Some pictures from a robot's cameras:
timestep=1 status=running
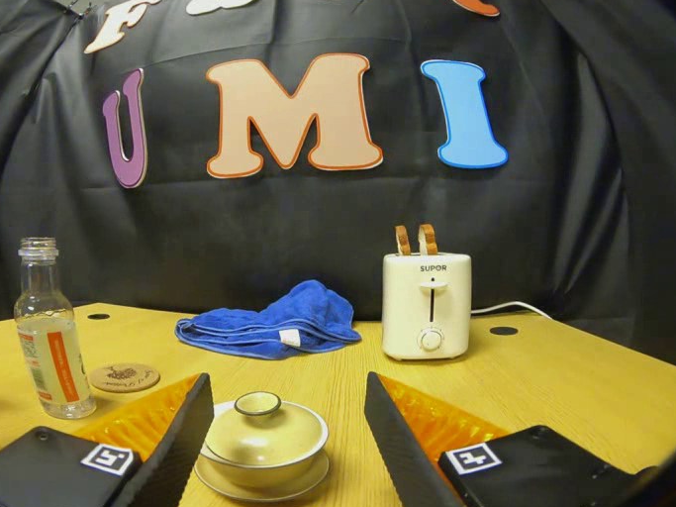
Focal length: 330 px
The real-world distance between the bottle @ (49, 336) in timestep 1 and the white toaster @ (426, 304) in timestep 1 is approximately 46.0 cm.
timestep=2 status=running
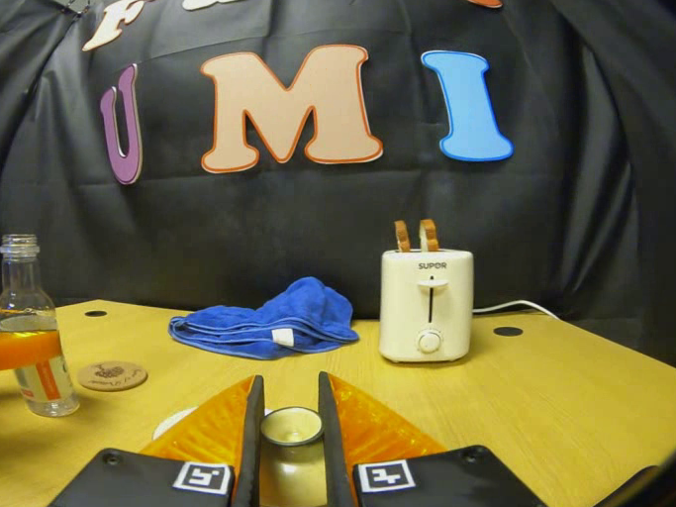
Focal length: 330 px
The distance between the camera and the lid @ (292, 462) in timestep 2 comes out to 9.5 cm.
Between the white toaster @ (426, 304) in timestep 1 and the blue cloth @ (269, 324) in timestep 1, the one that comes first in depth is the white toaster.
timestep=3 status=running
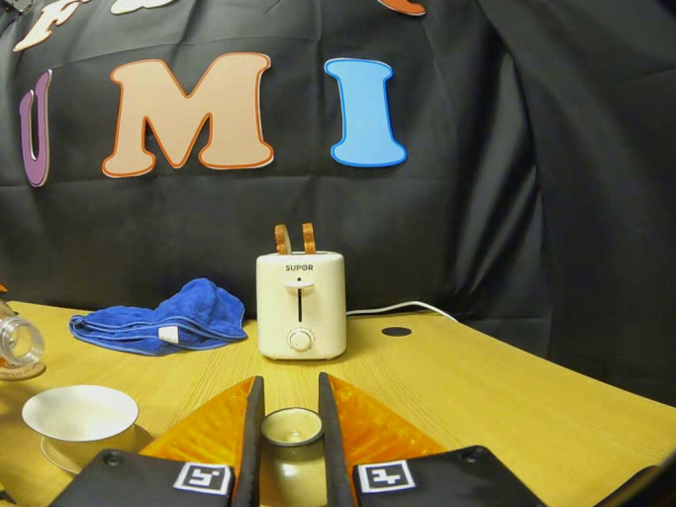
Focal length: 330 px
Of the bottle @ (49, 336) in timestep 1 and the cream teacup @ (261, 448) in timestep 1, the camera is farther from the bottle.
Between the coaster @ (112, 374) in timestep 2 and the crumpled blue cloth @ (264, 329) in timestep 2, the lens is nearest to the coaster.
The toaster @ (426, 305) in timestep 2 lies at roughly 42.2 cm from the camera.
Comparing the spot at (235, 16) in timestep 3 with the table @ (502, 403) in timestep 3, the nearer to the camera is the table @ (502, 403) in timestep 3.
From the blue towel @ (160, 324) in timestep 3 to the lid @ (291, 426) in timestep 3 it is 47.1 cm.
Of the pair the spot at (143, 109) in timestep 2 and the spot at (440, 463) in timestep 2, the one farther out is the spot at (143, 109) in timestep 2.
